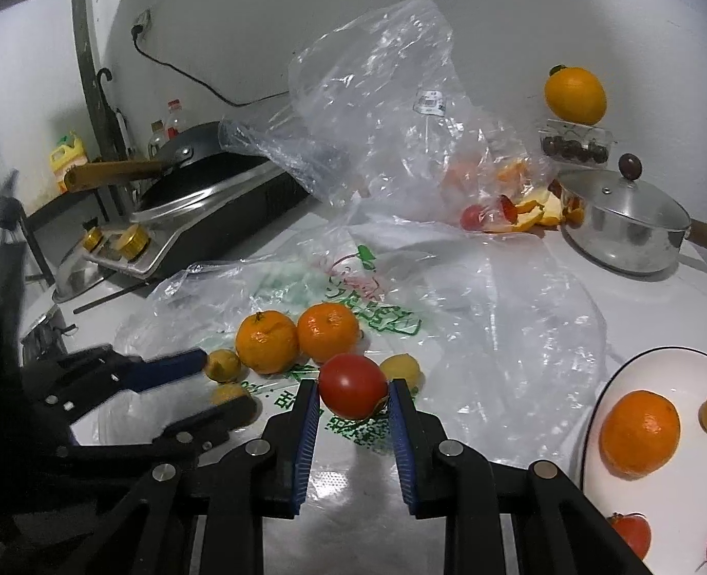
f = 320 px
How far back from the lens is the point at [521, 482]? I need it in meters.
About 0.061 m
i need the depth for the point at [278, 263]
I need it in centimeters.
About 28.0 cm
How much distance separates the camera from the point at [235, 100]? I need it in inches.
About 24.7 in
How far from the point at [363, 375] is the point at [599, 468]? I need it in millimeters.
About 130 mm
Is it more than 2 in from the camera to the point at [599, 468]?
Yes
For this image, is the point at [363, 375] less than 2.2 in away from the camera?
No
